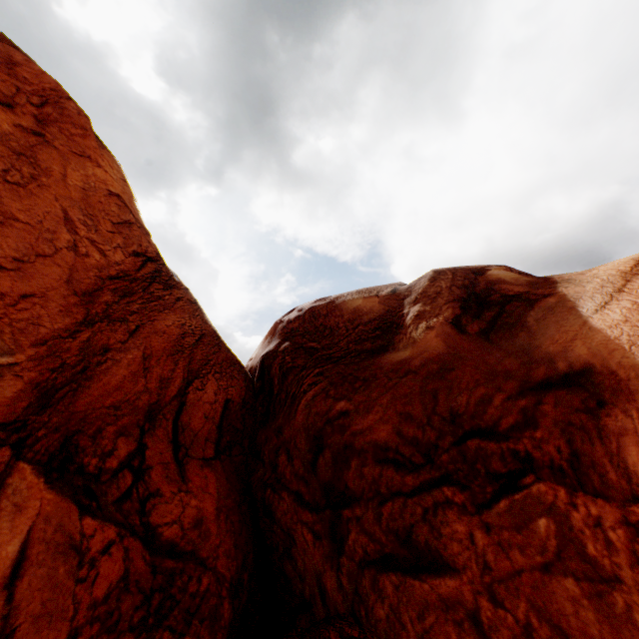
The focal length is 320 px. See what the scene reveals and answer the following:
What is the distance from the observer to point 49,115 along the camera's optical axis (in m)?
8.81

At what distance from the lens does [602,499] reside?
501 cm

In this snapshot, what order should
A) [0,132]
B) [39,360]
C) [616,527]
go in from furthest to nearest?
[0,132]
[39,360]
[616,527]

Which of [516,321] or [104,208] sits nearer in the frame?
[516,321]

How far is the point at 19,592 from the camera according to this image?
170 inches

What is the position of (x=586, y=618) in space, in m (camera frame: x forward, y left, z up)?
(4.57, -3.82, -4.28)

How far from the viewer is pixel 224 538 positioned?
26.4 ft

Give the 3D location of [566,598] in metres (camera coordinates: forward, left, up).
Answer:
(4.77, -3.69, -4.16)

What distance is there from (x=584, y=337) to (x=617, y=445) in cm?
237

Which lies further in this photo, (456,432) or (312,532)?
(312,532)

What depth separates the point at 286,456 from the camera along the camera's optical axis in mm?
9695

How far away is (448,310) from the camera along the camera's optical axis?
9.23 m

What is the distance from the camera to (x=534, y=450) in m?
5.86

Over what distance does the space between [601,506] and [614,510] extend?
0.15 metres

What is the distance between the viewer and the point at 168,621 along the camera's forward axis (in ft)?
19.9

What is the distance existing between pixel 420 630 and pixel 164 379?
7922mm

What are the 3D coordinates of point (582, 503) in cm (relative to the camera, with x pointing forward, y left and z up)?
(512, -422, -295)

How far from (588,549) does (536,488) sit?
94cm

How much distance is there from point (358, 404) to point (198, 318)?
6497 mm

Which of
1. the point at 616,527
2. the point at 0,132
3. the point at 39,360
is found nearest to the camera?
the point at 616,527

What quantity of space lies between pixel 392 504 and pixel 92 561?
5.60m

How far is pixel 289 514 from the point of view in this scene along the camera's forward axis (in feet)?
29.3

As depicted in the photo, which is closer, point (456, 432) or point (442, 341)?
point (456, 432)
